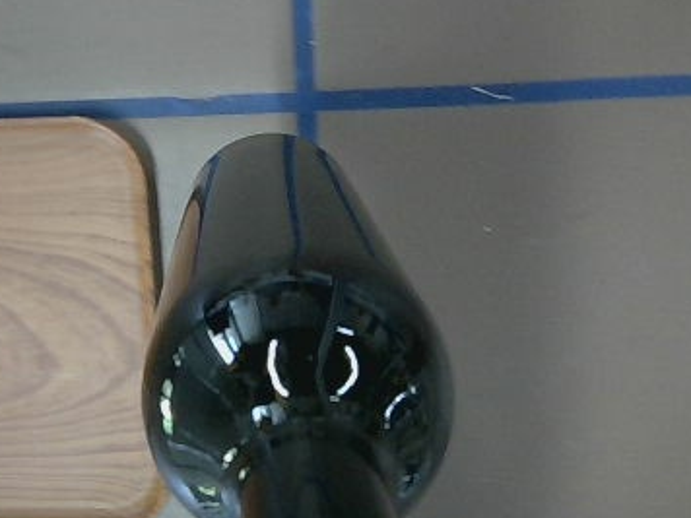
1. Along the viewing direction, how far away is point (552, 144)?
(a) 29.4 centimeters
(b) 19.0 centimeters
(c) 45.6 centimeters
c
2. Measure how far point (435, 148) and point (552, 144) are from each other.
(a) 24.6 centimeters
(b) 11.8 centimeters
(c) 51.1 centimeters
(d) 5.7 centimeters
d
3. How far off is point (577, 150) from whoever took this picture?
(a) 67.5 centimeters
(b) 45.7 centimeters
b
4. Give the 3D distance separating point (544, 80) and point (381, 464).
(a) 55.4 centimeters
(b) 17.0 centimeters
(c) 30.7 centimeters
c
